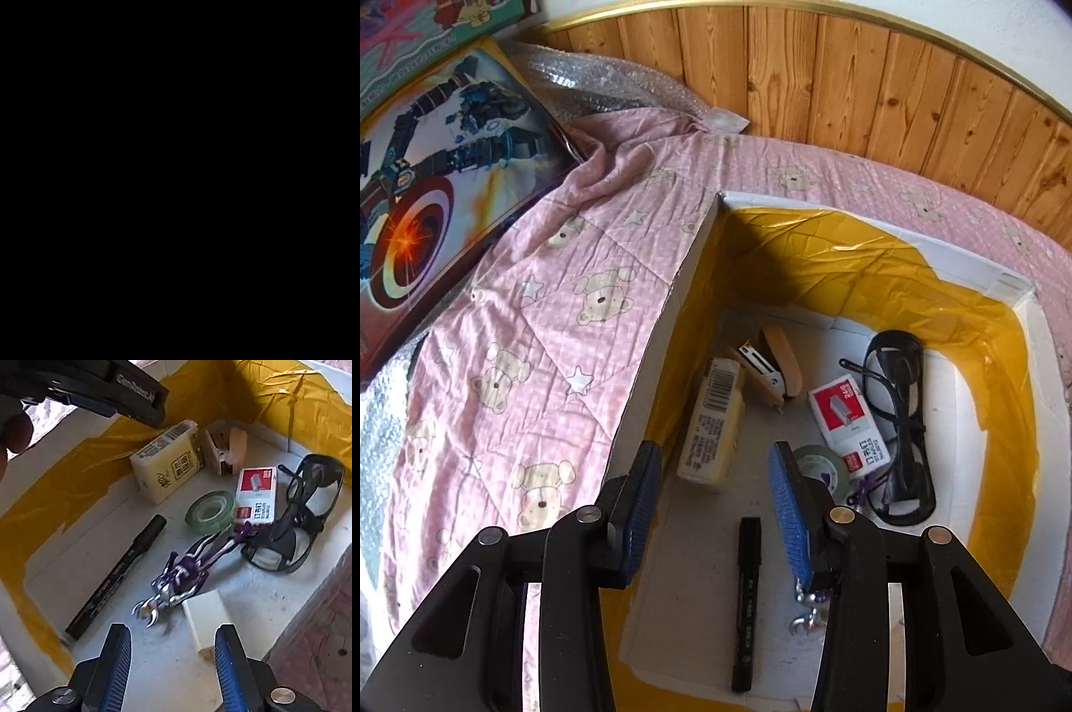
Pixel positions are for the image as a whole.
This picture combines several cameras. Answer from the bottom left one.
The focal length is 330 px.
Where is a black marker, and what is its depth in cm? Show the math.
Position in the image: (116, 577)
Edges: (69, 637), (162, 516)
Size in the image = sqrt((162 - 69)^2 + (637 - 516)^2) = 153 px
Actual size: about 13.4 cm
Distance = focal length * actual size / size in the image = 330 * 13.4 / 153 = 28.9 cm
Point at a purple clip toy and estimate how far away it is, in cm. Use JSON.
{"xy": [188, 574], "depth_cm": 25.8}
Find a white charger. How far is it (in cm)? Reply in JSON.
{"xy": [207, 617], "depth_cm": 23.3}
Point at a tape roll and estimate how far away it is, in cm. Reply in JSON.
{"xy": [210, 511], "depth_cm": 29.1}
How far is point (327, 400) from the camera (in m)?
0.247
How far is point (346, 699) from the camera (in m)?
0.196
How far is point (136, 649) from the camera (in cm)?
24.8
